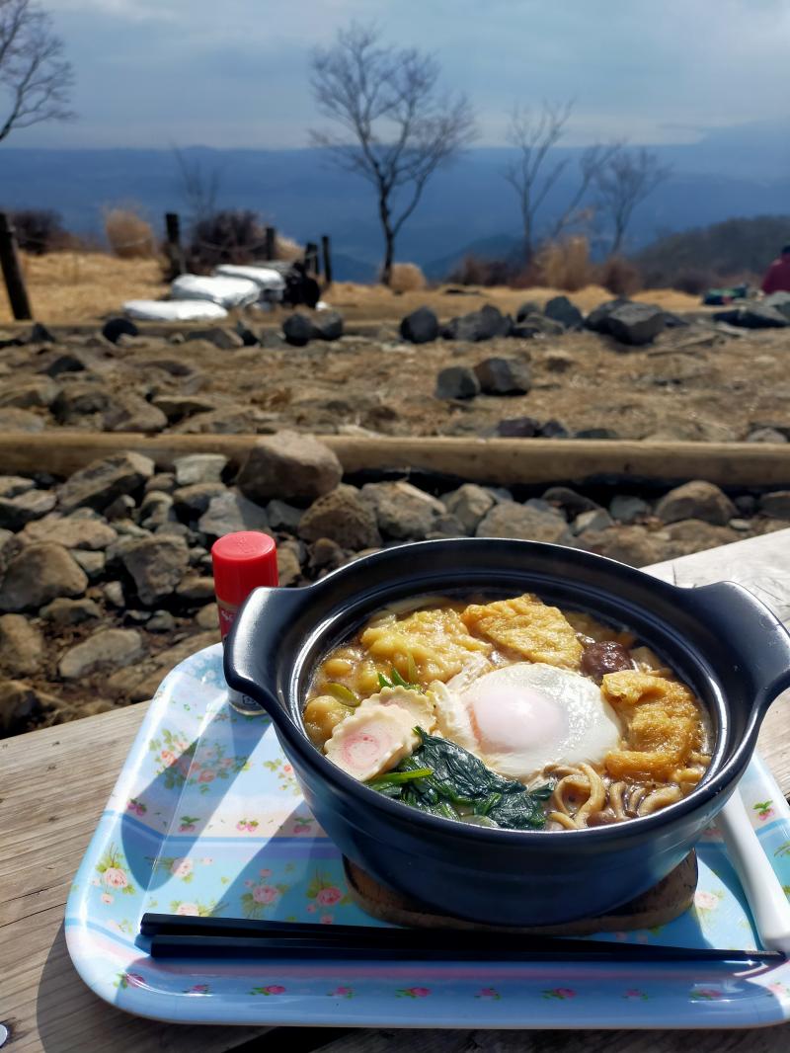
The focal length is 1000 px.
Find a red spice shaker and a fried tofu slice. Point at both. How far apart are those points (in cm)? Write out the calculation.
Red spice shaker: at (237, 584), depth ≈ 46.3 cm
Fried tofu slice: at (526, 630), depth ≈ 41.1 cm
Gap in the image plane ≈ 12.9 cm
Depth gap = 46.3 - 41.1 = 5.2 cm
Total distance = √(gap in the image plane² + depth gap²) = √(12.9² + 5.2²) = 13.9 cm
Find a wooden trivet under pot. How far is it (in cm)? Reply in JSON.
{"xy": [615, 921], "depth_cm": 35.0}
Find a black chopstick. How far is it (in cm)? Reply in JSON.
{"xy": [393, 940], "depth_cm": 33.8}
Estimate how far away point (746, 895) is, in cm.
36.5
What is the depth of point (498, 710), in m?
0.386
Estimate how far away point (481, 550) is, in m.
0.429
